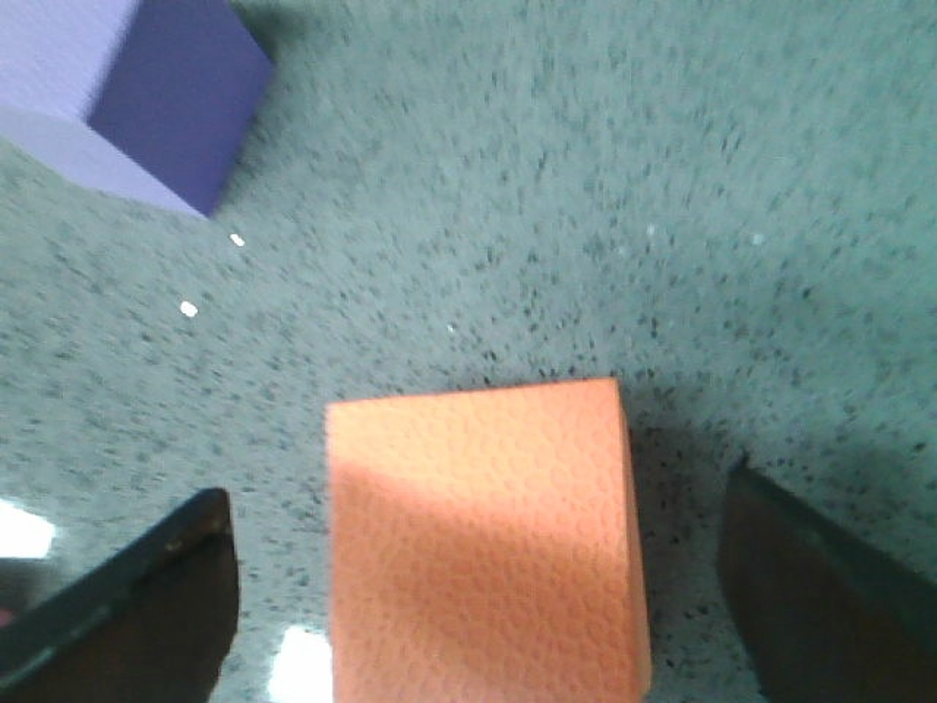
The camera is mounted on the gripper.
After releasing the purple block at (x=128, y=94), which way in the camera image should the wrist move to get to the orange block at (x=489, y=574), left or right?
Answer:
Right.
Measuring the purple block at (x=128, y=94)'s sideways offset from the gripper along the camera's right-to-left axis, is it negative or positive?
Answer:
Positive.
